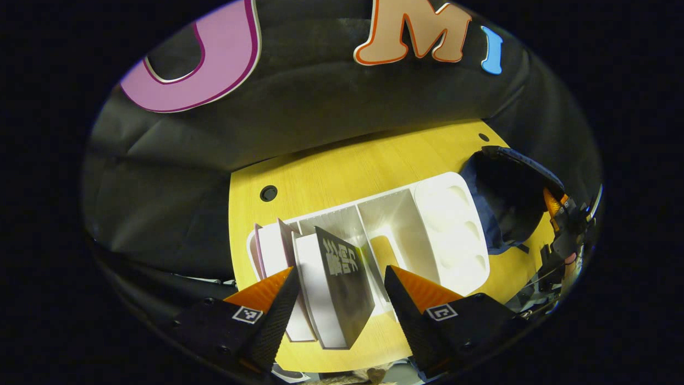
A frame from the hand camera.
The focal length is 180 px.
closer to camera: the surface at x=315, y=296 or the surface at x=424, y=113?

the surface at x=315, y=296

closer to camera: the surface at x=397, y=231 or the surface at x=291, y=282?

the surface at x=291, y=282

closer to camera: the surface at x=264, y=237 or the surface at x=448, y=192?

the surface at x=264, y=237

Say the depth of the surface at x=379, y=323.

approx. 11.5 inches

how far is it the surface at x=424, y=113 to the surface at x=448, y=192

approx. 13.7 inches

